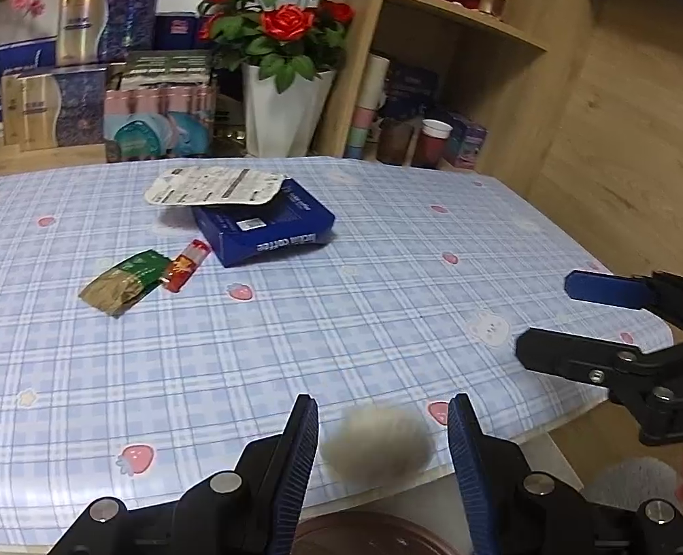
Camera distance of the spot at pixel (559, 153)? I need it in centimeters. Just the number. 88.9
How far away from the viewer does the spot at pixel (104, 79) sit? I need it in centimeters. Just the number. 66.6
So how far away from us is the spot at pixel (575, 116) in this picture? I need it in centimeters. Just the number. 83.0
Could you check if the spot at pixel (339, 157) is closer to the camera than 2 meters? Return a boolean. True
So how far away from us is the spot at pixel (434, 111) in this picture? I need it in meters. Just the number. 1.056
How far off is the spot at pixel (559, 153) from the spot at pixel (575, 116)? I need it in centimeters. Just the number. 10.3
